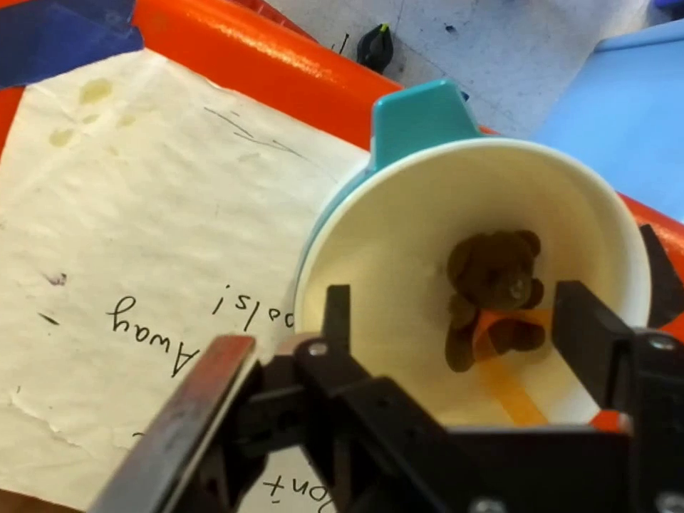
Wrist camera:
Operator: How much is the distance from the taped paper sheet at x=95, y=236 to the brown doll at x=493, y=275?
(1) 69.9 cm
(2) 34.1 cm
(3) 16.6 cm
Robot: 3
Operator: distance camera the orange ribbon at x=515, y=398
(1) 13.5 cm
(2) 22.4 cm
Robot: 2
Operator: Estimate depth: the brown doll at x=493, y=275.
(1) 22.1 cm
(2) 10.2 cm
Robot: 1
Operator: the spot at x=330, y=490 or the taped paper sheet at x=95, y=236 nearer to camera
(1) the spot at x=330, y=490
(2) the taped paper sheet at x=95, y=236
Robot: 1
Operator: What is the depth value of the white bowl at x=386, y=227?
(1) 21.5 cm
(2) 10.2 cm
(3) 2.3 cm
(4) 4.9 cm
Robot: 1
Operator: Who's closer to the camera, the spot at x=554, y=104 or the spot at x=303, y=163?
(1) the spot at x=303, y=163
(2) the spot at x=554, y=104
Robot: 1
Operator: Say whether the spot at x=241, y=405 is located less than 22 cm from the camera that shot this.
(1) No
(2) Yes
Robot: 2
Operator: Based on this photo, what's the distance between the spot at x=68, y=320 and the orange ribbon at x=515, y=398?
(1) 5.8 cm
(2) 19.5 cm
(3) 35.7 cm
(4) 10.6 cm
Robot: 2
